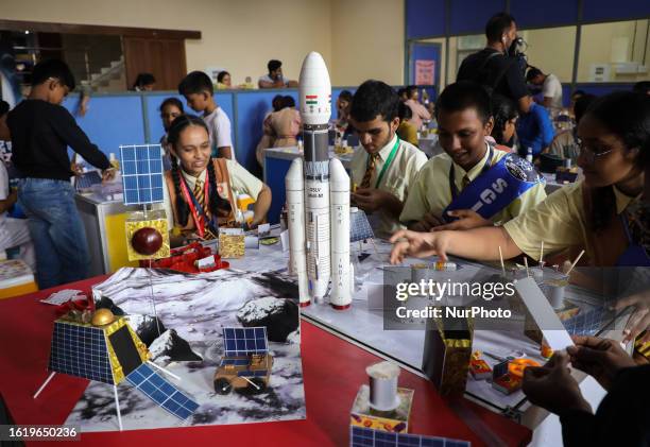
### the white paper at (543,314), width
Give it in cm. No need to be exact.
3 cm

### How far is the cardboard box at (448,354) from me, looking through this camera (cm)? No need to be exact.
108 cm

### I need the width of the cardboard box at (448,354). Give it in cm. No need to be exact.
7 cm

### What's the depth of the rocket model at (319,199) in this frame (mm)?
1297 mm

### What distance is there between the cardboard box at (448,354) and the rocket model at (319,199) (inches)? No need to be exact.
15 in

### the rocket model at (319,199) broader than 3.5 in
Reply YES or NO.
YES

